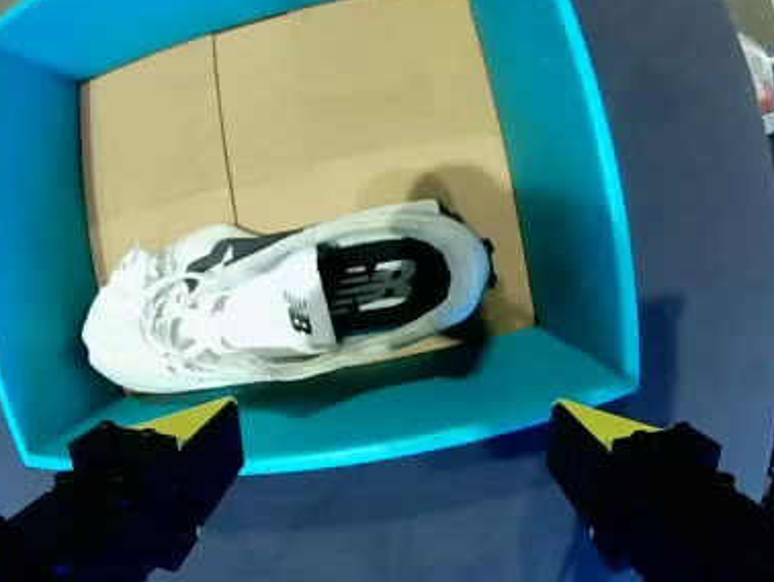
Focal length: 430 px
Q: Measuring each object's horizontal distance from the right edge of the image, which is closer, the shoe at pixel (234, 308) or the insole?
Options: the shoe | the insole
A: the insole
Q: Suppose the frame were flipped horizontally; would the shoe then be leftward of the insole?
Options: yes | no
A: no
